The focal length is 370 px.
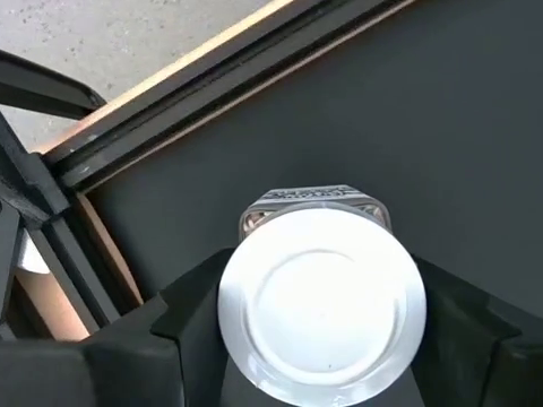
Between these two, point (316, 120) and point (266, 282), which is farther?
point (316, 120)

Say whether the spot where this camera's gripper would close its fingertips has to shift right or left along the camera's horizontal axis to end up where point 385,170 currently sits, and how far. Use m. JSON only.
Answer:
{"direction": "right", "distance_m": 0.042}

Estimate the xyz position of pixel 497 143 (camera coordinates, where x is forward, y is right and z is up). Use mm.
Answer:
(167, 105, 28)

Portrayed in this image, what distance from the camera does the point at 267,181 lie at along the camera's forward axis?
0.585ft

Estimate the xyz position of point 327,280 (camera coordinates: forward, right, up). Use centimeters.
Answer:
(8.0, 1.2, -1.7)

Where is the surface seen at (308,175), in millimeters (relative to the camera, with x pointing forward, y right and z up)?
(176, 18, 13)

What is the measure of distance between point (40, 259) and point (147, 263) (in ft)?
0.16

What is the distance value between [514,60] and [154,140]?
168mm

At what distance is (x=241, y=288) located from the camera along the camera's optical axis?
81 millimetres

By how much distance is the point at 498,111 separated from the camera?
0.544 feet

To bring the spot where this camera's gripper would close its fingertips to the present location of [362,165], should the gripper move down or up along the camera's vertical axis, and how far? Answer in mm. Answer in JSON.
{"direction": "up", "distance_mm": 38}

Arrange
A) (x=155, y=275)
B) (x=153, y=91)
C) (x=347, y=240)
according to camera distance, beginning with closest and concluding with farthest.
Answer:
1. (x=347, y=240)
2. (x=153, y=91)
3. (x=155, y=275)

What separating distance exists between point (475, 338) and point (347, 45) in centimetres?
14.2

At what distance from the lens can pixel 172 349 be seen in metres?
0.06

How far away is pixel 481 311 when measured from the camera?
0.217 feet

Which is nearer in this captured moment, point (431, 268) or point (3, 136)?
point (431, 268)

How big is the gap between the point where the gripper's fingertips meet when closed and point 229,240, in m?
0.08

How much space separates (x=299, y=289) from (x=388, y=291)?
0.75 inches

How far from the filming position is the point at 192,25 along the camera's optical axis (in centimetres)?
95.0

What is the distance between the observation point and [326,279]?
0.08 m

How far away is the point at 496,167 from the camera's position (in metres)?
0.17

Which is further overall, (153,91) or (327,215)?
(153,91)

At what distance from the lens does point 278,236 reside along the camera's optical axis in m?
0.08

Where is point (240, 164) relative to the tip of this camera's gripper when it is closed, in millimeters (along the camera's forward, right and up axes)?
(69, -27, 39)

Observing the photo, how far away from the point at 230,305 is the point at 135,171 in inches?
4.85

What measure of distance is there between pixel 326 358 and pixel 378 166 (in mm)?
114

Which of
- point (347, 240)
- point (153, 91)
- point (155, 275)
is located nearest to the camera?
point (347, 240)
